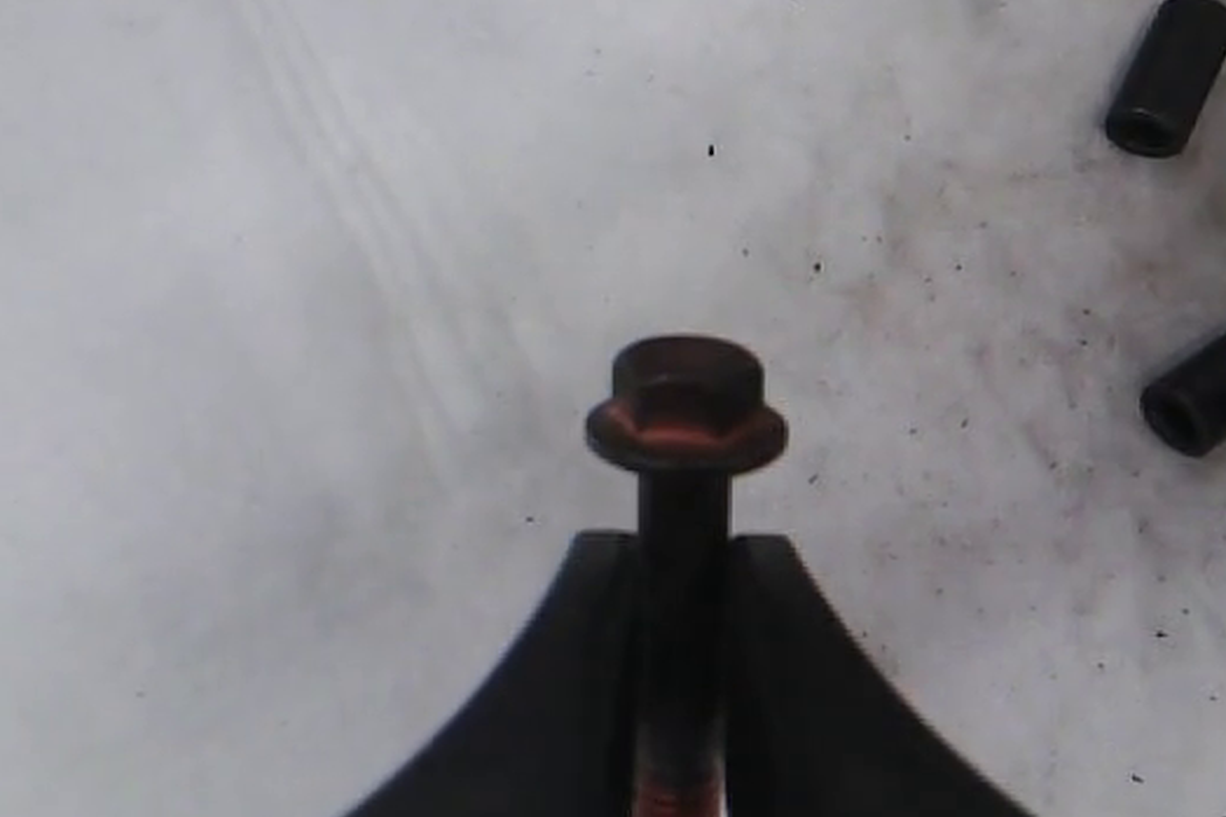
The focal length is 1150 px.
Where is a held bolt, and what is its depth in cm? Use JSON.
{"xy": [684, 415], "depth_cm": 10.1}
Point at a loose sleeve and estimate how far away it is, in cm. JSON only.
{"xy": [1173, 73], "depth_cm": 25.2}
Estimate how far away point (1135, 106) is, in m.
0.252
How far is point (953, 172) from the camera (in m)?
0.256
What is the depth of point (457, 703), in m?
0.218
